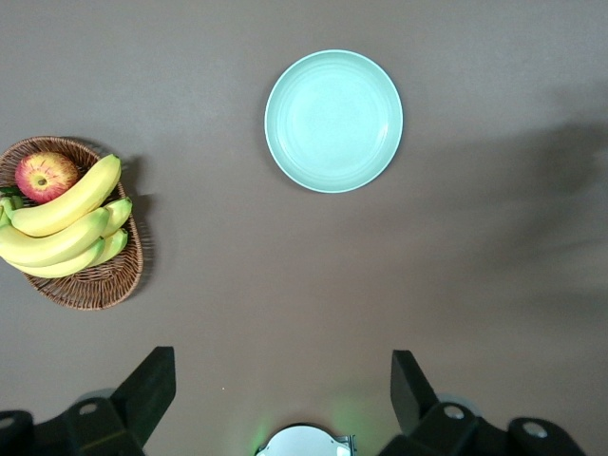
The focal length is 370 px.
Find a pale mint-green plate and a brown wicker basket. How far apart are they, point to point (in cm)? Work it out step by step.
Pale mint-green plate: at (334, 111), depth ≈ 54.4 cm
Brown wicker basket: at (104, 285), depth ≈ 60.8 cm
Gap in the image plane ≈ 46.2 cm
Depth gap = 60.8 - 54.4 = 6.4 cm
Distance = √(gap in the image plane² + depth gap²) = √(46.2² + 6.4²) = 46.6 cm
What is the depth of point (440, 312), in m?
0.643
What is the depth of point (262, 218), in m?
0.593
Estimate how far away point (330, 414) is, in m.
0.705
